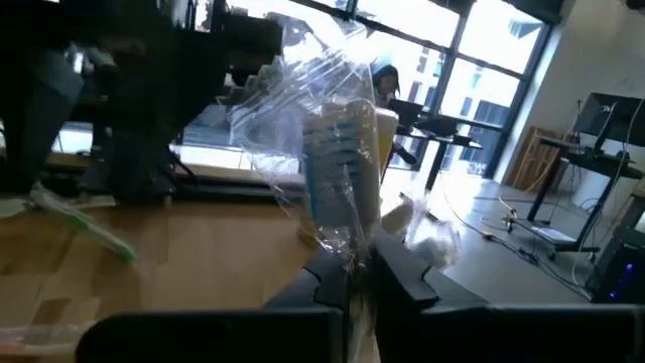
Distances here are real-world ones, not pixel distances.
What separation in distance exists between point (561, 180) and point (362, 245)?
452.8cm

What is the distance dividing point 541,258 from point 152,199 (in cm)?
316.2

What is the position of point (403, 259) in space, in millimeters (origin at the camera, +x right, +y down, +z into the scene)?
(18, 19, 78)

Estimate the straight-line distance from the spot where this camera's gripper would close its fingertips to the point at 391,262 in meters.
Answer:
0.03

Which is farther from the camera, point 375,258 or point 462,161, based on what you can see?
point 462,161

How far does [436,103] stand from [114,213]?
4.26 m

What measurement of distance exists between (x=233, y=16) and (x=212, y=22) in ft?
0.04

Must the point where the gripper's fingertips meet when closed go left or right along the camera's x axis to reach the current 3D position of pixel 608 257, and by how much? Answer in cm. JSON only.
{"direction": "right", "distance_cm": 202.6}

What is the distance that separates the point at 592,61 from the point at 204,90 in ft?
18.26

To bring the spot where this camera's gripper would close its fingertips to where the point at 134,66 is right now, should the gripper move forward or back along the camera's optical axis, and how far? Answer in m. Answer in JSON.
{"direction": "forward", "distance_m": 0.061}

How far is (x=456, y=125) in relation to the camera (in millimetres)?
2961

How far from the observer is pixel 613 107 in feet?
8.66

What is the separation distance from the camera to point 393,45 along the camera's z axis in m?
3.70

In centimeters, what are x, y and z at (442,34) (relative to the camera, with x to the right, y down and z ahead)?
(136.0, -174.4, 386.7)

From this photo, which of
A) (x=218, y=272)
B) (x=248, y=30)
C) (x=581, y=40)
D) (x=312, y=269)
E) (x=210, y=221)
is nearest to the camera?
(x=312, y=269)

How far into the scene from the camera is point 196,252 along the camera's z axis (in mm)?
407

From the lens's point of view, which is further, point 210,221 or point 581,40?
point 581,40

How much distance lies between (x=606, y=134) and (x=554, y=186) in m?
1.18

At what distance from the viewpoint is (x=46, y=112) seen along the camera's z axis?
17.0 cm

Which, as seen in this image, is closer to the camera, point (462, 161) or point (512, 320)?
point (512, 320)

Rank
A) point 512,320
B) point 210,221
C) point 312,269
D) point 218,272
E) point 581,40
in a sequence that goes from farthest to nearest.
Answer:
point 581,40 > point 210,221 > point 218,272 > point 312,269 > point 512,320

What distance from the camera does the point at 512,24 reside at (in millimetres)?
4165

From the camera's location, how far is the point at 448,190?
4.07 metres

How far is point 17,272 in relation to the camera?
0.31 metres

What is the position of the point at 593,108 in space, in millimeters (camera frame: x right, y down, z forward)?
(2318, -636, 2828)

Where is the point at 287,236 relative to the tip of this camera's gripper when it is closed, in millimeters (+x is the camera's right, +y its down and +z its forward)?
(-74, 67, 392)

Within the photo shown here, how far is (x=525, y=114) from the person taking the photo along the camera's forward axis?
4557 millimetres
